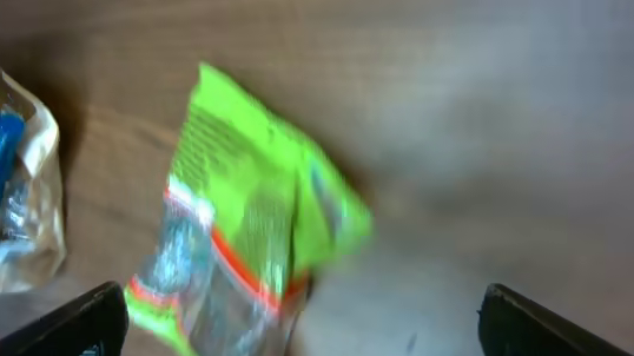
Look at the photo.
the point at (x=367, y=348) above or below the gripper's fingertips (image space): below
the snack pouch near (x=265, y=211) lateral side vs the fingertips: left
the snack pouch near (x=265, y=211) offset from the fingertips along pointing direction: 10.0 cm
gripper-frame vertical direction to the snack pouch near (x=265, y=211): down
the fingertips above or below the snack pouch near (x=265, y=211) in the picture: below
